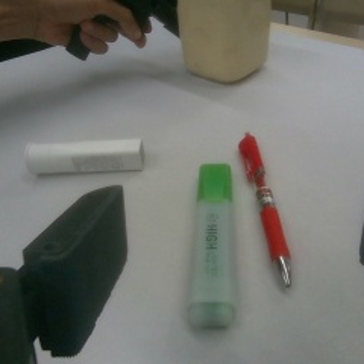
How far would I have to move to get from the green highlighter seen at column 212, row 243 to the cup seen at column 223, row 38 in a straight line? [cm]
approx. 23.9 centimeters
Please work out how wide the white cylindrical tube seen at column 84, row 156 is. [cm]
approx. 2.4 centimeters
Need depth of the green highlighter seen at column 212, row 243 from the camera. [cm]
approx. 18.9 centimeters
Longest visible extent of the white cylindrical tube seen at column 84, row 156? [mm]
approx. 91 millimeters
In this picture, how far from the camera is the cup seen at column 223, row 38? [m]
approx. 0.341 meters
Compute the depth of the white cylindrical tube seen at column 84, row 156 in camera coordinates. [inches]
approx. 10.1 inches
